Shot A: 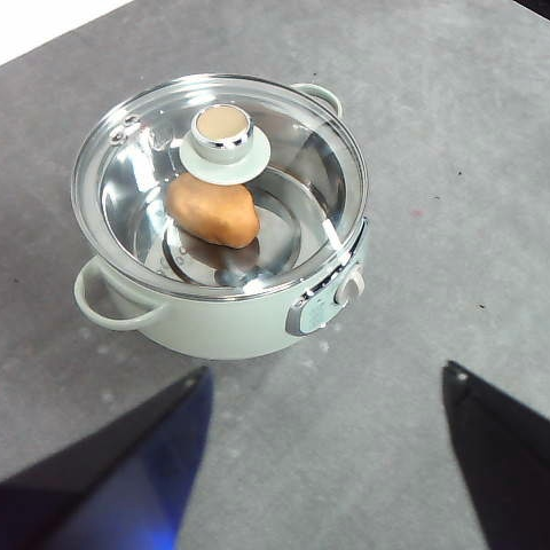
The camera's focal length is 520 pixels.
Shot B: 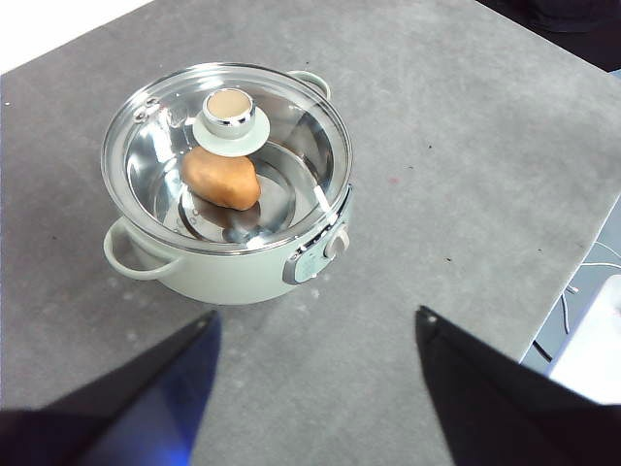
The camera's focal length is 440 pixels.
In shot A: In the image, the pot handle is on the left.
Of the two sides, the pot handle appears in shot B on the left.
